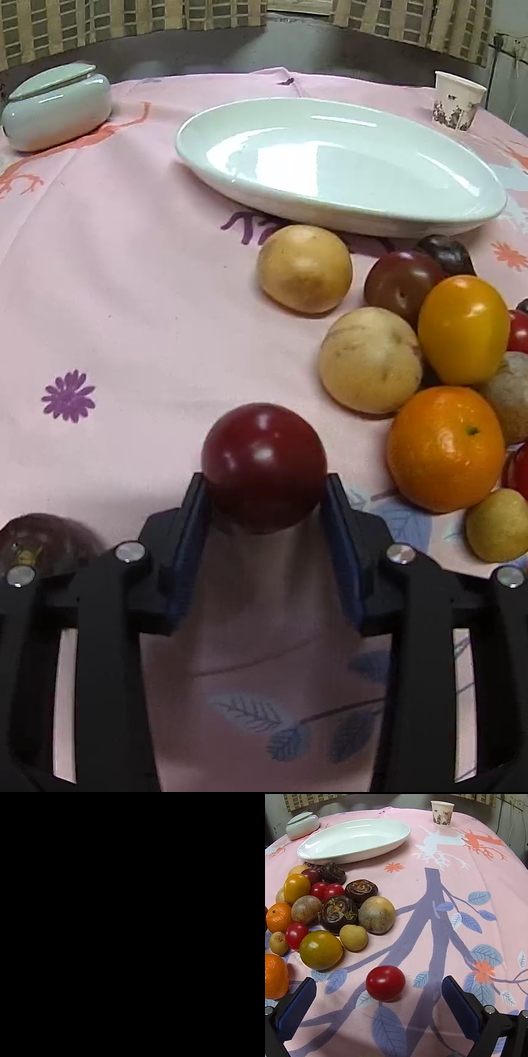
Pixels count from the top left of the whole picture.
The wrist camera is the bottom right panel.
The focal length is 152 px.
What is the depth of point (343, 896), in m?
0.17
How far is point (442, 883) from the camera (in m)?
0.20
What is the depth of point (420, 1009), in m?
0.12
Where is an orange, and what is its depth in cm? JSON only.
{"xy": [270, 976], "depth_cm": 10.9}
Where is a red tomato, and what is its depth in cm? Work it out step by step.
Location: (385, 983)
Opposite edges: (365, 983), (405, 983)
Size in pixels = 405 - 365 = 40 px
Actual size ≈ 3.2 cm
Depth = focal length × actual size / size in pixels = 152 × 3.2 / 40 = 12.2 cm
